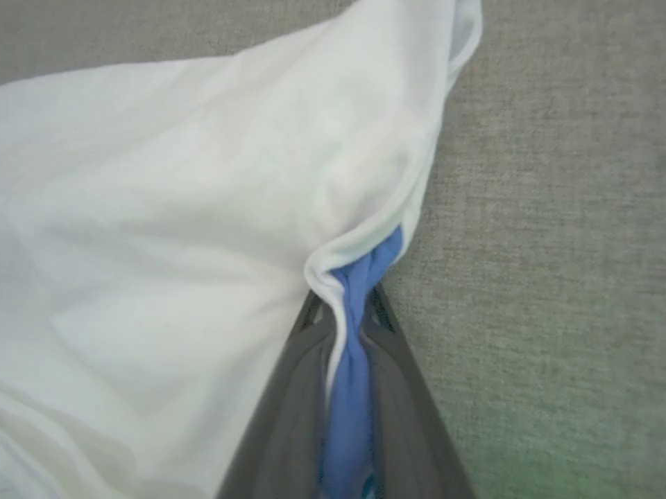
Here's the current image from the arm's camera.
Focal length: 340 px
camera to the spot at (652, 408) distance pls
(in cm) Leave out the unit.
7.7
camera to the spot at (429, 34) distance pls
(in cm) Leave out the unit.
9.5
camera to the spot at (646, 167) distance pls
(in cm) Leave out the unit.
8.5
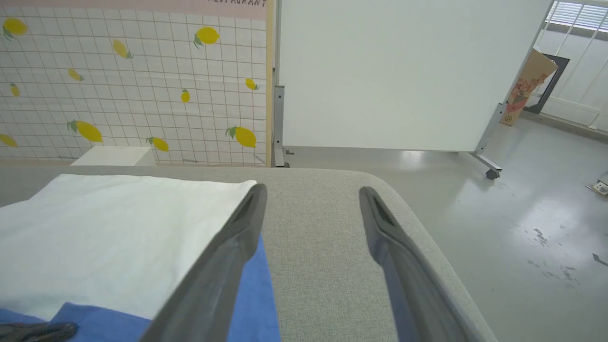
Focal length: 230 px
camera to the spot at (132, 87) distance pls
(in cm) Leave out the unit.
80.7
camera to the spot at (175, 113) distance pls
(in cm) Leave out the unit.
87.2
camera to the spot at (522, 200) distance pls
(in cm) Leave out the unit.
109.0
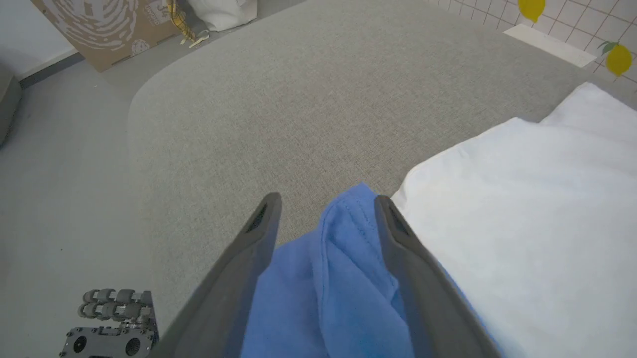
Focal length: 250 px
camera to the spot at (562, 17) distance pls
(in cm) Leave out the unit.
56.5
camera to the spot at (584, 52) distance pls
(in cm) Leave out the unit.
57.6
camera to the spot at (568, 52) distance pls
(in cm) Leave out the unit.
58.0
